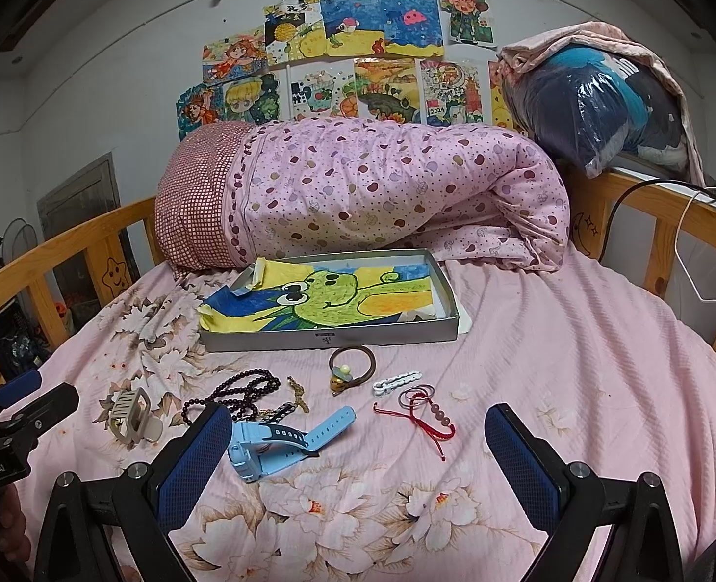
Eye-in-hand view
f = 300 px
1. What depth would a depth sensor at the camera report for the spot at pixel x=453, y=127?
Around 58.6 centimeters
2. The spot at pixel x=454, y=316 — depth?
Around 35.8 centimeters
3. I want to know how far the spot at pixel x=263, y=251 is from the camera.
Around 57.8 centimeters
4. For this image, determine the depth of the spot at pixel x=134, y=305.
Around 51.1 centimeters
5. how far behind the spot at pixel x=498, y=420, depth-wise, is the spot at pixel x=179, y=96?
Around 90.5 centimeters
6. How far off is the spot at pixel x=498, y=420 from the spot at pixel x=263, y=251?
Around 55.7 centimeters
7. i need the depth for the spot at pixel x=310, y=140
Around 59.3 centimeters
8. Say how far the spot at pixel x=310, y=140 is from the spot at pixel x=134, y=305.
Around 51.5 centimeters
